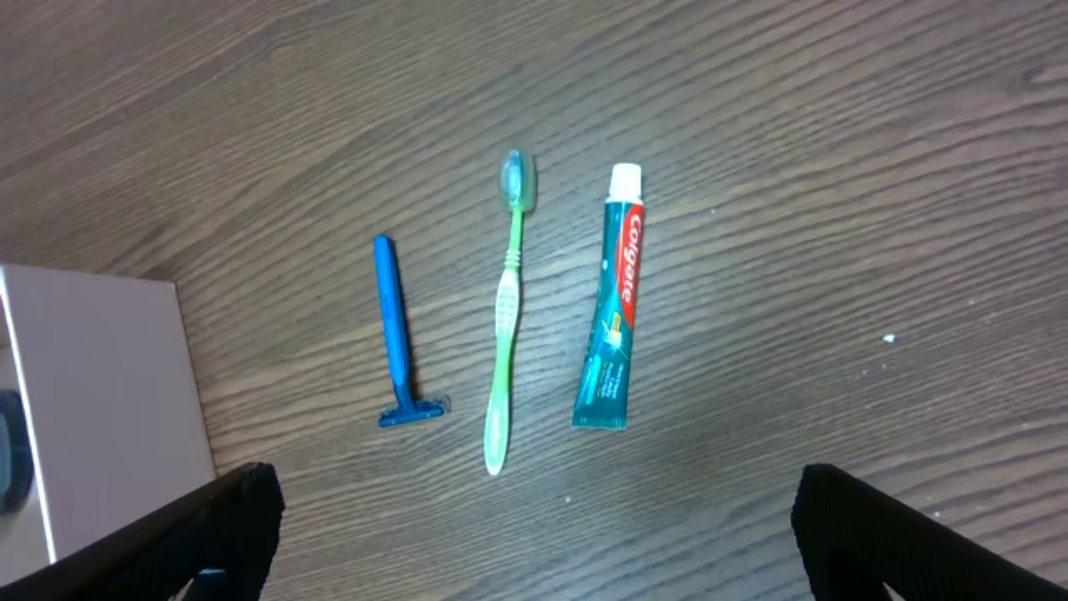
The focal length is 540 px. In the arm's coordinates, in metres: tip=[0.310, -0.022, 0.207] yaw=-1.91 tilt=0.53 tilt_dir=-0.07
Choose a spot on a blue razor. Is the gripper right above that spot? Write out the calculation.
Blue razor: pixel (413, 409)
Where the gripper would land: (588, 390)
Gap right in the image ≈ -0.104 m
Gap up in the image ≈ -0.013 m
Image right, in the arm's axes = (cos(yaw), sin(yaw)) = (cos(-1.91), sin(-1.91)) = (-0.333, -0.943)
Image up, in the arm's axes = (-sin(yaw), cos(yaw)) = (0.943, -0.333)
Move = gap right × image right + gap up × image up = -0.104 × (-0.333, -0.943) + (-0.013) × (0.943, -0.333) = (0.022, 0.102) m
Target = tip + move = (0.310, -0.022) + (0.022, 0.102) = (0.332, 0.080) m
Length of the move = √(0.022² + 0.102²) = 0.104 m
Lined up (within 0.02 m)? 0.104 ≥ 0.02, so no
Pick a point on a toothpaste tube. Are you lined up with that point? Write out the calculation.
Toothpaste tube: pixel (606, 368)
Where the gripper would land: (588, 390)
Gap right in the image ≈ 0.009 m
Gap up in the image ≈ 0.013 m
Image right, in the arm's axes = (cos(yaw), sin(yaw)) = (cos(-1.91), sin(-1.91)) = (-0.333, -0.943)
Image up, in the arm's axes = (-sin(yaw), cos(yaw)) = (0.943, -0.333)
Move = gap right × image right + gap up × image up = 0.009 × (-0.333, -0.943) + 0.013 × (0.943, -0.333) = (0.009, -0.013) m
Target = tip + move = (0.310, -0.022) + (0.009, -0.013) = (0.319, -0.035) m
Length of the move = √(0.009² + (-0.013)²) = 0.016 m
Lined up (within 0.02 m)? 0.016 < 0.02, so yes
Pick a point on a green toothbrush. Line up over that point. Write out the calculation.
Green toothbrush: pixel (518, 166)
Where the gripper would land: (588, 390)
Gap right in the image ≈ -0.040 m
Gap up in the image ≈ 0.127 m
Image right, in the arm's axes = (cos(yaw), sin(yaw)) = (cos(-1.91), sin(-1.91)) = (-0.333, -0.943)
Image up, in the arm's axes = (-sin(yaw), cos(yaw)) = (0.943, -0.333)
Move = gap right × image right + gap up × image up = -0.040 × (-0.333, -0.943) + 0.127 × (0.943, -0.333) = (0.133, -0.005) m
Target = tip + move = (0.310, -0.022) + (0.133, -0.005) = (0.443, -0.027) m
Length of the move = √(0.133² + (-0.005)²) = 0.133 m
Lined up before moving (within 0.02 m)? 0.133 ≥ 0.02, so no
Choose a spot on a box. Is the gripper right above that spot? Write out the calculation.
Box: pixel (94, 351)
Where the gripper would land: (588, 390)
Gap right in the image ≈ -0.268 m
Gap up in the image ≈ 0.020 m
Image right, in the arm's axes = (cos(yaw), sin(yaw)) = (cos(-1.91), sin(-1.91)) = (-0.333, -0.943)
Image up, in the arm's axes = (-sin(yaw), cos(yaw)) = (0.943, -0.333)
Move = gap right × image right + gap up × image up = -0.268 × (-0.333, -0.943) + 0.020 × (0.943, -0.333) = (0.108, 0.246) m
Target = tip + move = (0.310, -0.022) + (0.108, 0.246) = (0.418, 0.224) m
Length of the move = √(0.108² + 0.246²) = 0.269 m
Lined up (within 0.02 m)? 0.269 ≥ 0.02, so no
